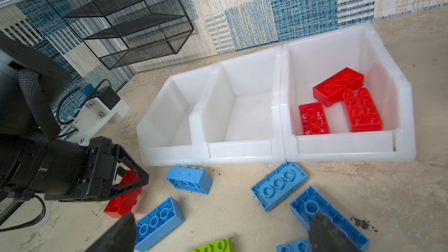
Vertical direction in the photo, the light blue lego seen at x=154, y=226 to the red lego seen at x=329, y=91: up.
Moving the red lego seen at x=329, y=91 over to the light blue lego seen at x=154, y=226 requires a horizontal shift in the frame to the left.
